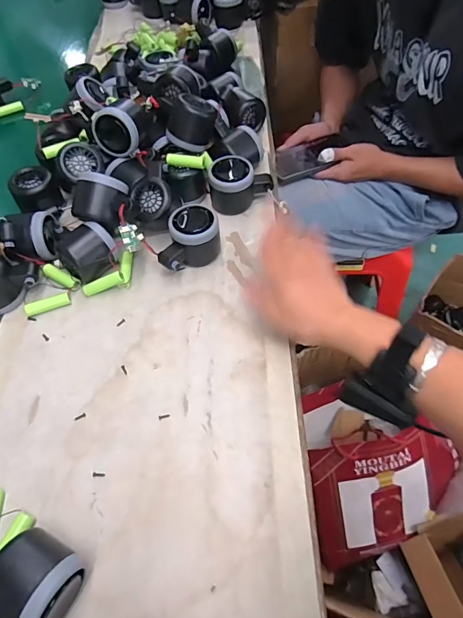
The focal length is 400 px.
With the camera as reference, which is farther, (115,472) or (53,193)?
(53,193)

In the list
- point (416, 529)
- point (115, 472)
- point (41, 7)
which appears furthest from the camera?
point (41, 7)

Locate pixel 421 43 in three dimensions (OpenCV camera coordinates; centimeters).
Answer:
(28.4, -39.7, 59.3)

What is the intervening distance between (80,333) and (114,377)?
7.2 centimetres

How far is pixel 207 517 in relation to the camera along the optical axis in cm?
33.7

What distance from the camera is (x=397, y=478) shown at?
2.392ft

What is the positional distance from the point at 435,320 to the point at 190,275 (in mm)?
738

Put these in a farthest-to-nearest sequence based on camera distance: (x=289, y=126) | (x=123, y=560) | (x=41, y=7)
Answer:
(x=41, y=7)
(x=289, y=126)
(x=123, y=560)

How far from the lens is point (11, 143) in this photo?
778mm

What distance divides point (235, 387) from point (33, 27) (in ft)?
4.207

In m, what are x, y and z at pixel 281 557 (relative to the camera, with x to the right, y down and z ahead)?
(0.040, 0.198, 0.316)

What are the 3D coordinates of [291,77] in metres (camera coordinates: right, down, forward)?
(0.138, -0.534, 0.915)

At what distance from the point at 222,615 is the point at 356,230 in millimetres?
613

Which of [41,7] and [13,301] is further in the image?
[41,7]

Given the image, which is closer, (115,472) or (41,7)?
(115,472)

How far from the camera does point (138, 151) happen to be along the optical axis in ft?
1.727

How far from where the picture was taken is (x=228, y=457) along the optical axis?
363 millimetres

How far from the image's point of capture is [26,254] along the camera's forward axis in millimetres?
470

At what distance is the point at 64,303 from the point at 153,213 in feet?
0.498

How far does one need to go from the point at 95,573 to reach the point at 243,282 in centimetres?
31.6

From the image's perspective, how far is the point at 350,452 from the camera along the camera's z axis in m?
0.671

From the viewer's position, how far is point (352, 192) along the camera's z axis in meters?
0.707

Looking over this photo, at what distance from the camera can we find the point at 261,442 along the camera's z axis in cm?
36.7
